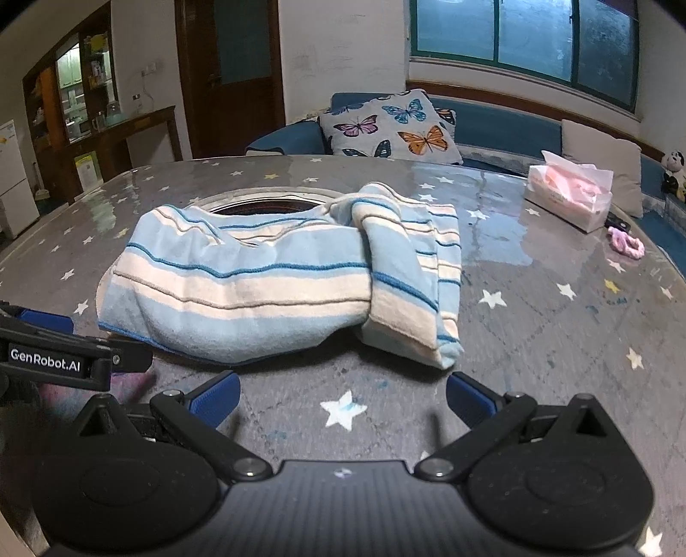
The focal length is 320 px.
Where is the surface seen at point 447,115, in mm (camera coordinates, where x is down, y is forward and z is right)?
(-966, 1434, 562)

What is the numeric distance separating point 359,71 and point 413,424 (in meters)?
2.01

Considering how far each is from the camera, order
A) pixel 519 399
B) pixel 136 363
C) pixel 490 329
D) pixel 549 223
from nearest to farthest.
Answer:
pixel 519 399 → pixel 136 363 → pixel 490 329 → pixel 549 223

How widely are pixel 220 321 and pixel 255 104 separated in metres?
2.33

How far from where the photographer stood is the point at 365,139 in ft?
4.43

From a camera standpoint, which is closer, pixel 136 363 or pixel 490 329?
pixel 136 363

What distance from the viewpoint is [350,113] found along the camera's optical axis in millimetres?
1419

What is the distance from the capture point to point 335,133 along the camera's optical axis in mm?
1411

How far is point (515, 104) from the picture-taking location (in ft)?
4.97

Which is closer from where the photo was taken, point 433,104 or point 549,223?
point 549,223

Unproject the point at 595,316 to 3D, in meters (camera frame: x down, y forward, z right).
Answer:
(0.016, 0.217, 0.224)

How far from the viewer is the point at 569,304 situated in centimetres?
23.0

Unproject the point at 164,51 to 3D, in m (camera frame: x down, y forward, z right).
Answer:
(-1.885, 1.609, -1.356)

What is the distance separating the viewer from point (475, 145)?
4.975 ft

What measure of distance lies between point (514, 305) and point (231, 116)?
98.62 inches

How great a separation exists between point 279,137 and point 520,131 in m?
1.29

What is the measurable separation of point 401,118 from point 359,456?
1545 millimetres

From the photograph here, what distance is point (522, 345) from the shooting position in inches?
7.90

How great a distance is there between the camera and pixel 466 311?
0.23 m

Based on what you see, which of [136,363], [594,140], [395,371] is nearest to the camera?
[136,363]

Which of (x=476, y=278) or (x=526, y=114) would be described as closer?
(x=476, y=278)

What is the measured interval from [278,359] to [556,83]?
2.69m

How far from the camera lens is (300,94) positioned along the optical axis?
1.73 metres
